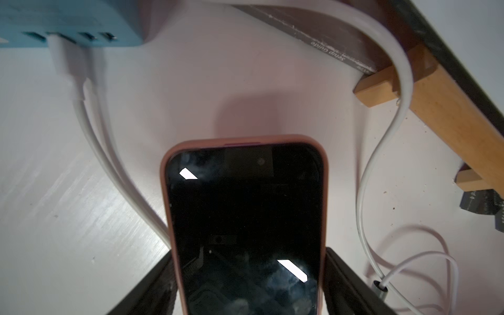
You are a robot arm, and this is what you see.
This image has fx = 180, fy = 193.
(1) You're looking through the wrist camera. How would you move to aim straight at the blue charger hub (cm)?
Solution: The offset is 7.1 centimeters left and 10.2 centimeters up.
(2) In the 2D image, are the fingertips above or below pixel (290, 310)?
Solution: The fingertips appear above pixel (290, 310) in the 2D image.
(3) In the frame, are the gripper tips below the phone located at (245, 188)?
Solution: Yes.
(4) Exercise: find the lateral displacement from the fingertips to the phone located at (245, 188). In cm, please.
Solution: Something like 0.2 centimeters left.
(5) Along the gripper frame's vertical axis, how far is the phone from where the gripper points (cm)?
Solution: 4.2 centimeters up.
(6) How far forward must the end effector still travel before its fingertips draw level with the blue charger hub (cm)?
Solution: Still 3.6 centimeters.
